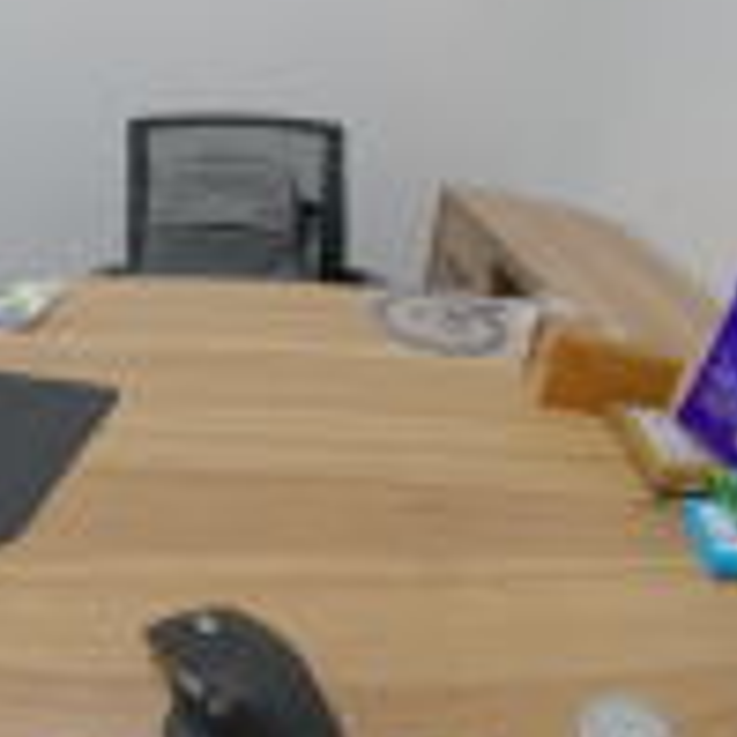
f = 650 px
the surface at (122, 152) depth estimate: 1.722m.
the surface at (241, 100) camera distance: 1.715m.
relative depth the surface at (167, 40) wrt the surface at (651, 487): 1.055m.
